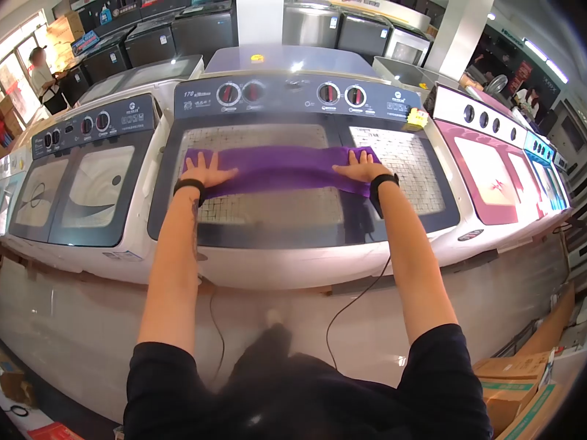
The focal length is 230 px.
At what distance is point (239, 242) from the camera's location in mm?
560

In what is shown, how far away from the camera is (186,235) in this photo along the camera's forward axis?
0.997 feet

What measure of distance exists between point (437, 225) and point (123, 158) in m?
0.993

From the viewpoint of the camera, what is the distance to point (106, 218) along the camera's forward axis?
0.456m

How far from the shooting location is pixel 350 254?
2.629ft

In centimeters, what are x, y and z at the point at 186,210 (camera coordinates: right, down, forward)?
(-17.0, -1.5, 33.0)

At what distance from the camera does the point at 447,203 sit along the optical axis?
577 millimetres

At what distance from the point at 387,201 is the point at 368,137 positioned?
0.336m

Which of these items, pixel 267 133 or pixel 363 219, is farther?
pixel 267 133

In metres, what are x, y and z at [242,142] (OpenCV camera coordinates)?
(-0.136, -0.210, 0.574)

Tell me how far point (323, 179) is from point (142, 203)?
51.0cm

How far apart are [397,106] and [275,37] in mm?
1623

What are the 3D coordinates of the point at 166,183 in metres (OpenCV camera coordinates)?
(-0.323, -0.093, 0.506)

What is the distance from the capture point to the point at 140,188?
20.95 inches

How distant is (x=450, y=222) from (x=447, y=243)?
0.444ft

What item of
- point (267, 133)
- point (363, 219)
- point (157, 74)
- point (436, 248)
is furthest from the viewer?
point (157, 74)

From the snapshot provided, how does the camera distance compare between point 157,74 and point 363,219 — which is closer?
point 363,219

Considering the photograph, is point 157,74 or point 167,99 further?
point 157,74

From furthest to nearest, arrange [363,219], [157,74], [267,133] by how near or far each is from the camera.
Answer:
[157,74] > [267,133] > [363,219]

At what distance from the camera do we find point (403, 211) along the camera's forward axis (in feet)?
1.113

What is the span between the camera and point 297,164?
0.545 meters

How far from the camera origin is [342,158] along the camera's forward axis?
569mm

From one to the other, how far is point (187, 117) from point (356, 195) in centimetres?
55.0
